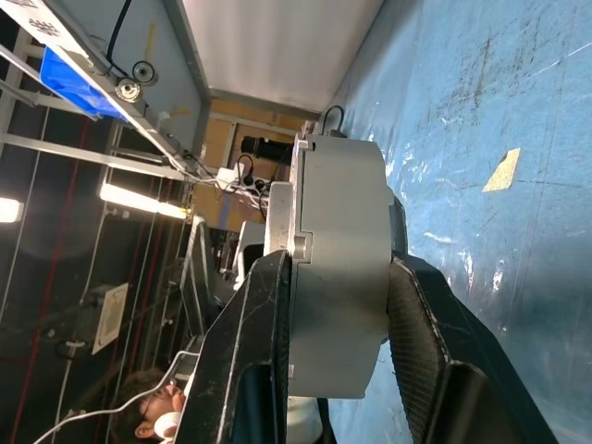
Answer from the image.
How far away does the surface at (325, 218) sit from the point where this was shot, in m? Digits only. 0.093
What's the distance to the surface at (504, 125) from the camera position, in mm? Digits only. 231
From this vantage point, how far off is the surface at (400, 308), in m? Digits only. 0.081
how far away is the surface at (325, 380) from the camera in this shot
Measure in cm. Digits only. 10.3
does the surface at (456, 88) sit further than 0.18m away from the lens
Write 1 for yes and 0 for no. 1
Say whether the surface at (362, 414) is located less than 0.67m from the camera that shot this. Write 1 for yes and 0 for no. 1
